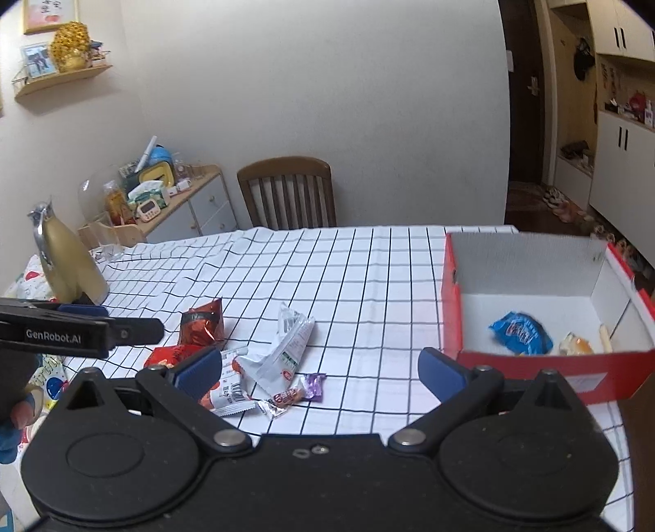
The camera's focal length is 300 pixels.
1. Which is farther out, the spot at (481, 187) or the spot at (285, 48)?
the spot at (481, 187)
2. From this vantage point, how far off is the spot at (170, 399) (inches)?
Maybe 2.7 inches.
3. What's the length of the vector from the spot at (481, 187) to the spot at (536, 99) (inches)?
It's about 71.6 inches.
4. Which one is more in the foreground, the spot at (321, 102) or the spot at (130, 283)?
I'd say the spot at (130, 283).
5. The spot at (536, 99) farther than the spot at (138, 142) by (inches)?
Estimated 28.7 inches.
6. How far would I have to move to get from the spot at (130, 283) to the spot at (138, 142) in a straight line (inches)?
Around 32.6 inches, point to point.
